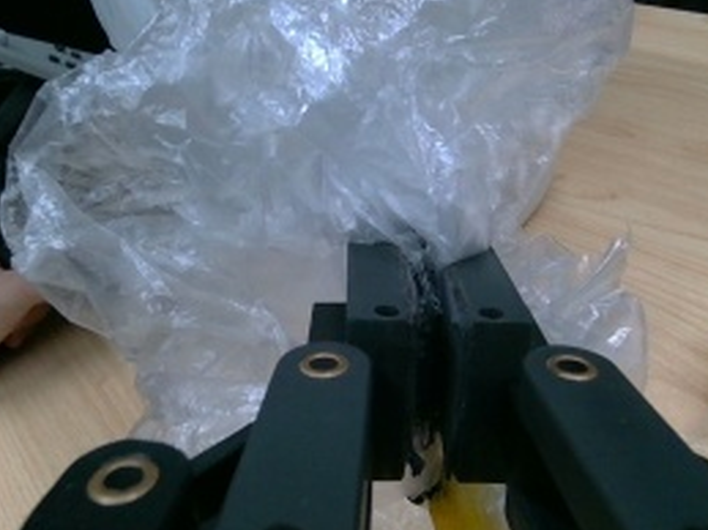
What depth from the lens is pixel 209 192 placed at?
12.8cm

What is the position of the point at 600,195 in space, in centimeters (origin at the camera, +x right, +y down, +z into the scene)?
(13.5, -3.8, 32.3)

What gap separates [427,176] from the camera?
0.344ft

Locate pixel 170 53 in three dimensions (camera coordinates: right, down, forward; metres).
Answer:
(-0.041, -0.048, 0.133)

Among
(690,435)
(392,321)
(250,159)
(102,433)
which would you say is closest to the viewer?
(392,321)

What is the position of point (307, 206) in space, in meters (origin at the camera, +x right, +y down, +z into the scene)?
(-0.009, -0.011, 0.116)

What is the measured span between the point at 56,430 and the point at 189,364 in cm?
18.2

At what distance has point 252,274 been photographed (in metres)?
0.126

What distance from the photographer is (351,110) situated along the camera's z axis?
0.116 m

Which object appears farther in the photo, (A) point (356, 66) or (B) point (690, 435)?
(B) point (690, 435)

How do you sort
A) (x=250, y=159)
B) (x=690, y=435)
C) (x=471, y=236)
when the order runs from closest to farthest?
(x=471, y=236) → (x=250, y=159) → (x=690, y=435)

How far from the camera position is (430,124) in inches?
4.37

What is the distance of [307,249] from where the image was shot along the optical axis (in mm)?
118

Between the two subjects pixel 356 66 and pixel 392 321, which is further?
pixel 356 66

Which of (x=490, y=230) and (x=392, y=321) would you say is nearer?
(x=392, y=321)

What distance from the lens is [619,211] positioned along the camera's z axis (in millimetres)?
311

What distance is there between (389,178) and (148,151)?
58 millimetres

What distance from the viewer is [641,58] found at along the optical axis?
0.418 metres

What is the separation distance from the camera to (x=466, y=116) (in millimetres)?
113

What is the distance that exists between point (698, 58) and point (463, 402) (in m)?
0.426

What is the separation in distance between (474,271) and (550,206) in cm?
24.8

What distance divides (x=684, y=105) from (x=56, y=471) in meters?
0.403

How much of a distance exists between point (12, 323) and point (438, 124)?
0.254m
